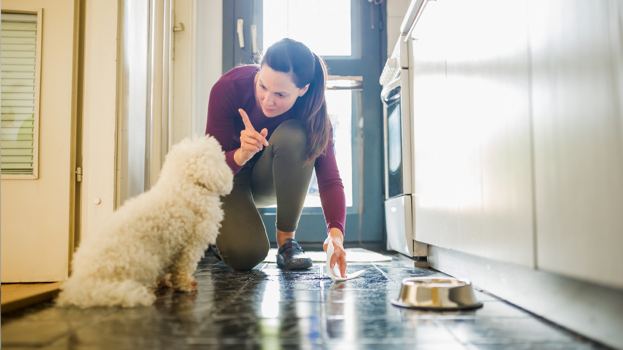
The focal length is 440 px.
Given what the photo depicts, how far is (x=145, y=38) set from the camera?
205 centimetres

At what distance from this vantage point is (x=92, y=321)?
86 centimetres

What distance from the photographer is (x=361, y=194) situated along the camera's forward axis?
297 cm

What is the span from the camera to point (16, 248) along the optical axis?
159cm

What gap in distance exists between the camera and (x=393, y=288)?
129 cm

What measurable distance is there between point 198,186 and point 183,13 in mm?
1940

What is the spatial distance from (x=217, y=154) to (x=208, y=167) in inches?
2.3

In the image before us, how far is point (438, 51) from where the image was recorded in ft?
4.87

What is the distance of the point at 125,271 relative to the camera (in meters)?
1.00

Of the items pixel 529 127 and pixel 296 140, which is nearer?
pixel 529 127

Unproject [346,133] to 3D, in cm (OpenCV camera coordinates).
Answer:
(24, -28, 302)

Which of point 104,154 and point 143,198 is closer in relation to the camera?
point 143,198

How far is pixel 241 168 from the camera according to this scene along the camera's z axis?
188cm

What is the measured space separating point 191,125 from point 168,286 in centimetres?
159

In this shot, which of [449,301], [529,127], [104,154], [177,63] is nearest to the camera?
[529,127]

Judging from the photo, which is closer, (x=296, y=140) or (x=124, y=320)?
(x=124, y=320)

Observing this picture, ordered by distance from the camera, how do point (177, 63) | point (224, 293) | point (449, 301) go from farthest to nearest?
point (177, 63) → point (224, 293) → point (449, 301)

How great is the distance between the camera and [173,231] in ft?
3.54

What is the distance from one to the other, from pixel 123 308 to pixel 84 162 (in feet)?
2.88

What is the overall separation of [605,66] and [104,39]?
1.64m

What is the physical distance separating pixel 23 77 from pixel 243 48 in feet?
5.07

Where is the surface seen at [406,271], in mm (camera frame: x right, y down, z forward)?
(382, 389, 1774)

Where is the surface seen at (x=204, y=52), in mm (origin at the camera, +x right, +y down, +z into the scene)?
(-712, -818, 2914)
